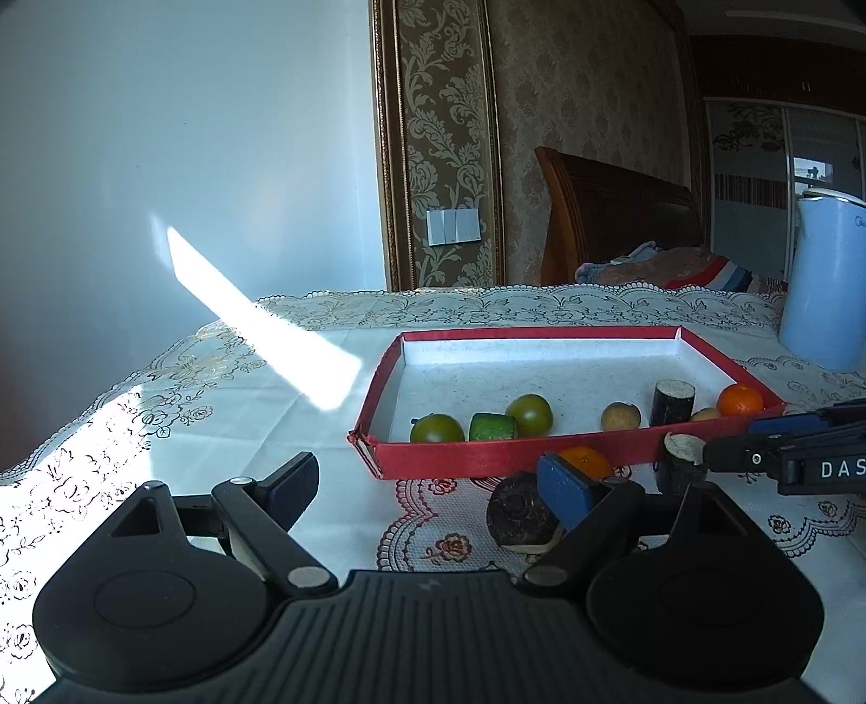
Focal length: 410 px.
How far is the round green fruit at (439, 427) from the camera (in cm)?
25.9
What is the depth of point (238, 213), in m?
0.759
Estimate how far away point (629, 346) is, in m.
0.397
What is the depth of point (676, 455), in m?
0.200
